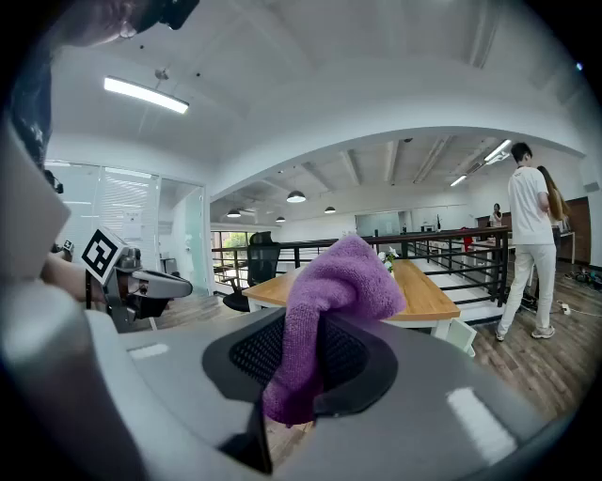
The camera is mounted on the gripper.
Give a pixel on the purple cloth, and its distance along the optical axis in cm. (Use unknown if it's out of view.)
(332, 291), 9.3 cm

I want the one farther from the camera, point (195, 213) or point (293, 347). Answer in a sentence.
When point (195, 213) and point (293, 347) are compared by camera distance, the farther is point (195, 213).

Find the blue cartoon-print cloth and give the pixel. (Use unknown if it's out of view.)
unknown

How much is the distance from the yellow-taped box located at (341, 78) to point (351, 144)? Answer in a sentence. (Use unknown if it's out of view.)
unknown

